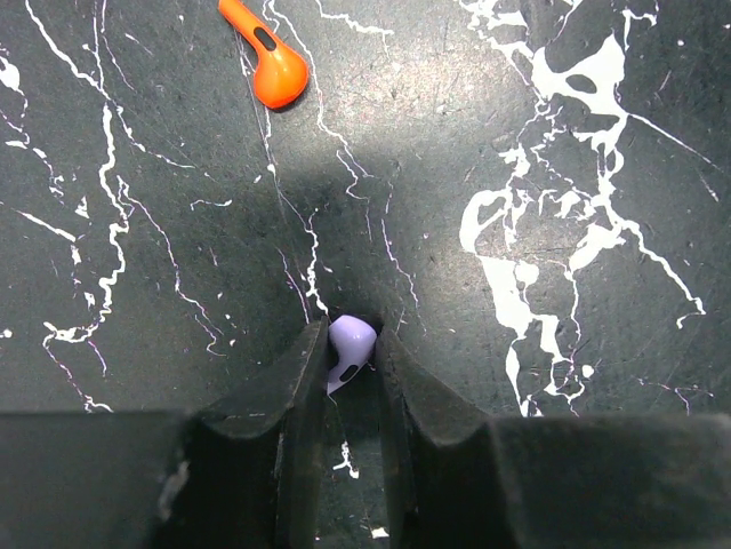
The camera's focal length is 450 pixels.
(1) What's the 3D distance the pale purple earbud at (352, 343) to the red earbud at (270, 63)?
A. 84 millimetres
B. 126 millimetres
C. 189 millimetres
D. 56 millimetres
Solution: A
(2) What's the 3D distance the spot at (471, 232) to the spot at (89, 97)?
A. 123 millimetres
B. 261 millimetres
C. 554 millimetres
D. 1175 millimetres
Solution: A
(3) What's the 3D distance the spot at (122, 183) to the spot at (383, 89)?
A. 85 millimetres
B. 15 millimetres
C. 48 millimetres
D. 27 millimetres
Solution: A
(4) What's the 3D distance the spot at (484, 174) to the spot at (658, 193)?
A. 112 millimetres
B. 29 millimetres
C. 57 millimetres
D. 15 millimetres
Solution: C
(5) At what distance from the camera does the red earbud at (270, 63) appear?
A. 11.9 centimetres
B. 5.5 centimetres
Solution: A
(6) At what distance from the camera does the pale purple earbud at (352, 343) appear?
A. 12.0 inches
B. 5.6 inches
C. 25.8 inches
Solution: B
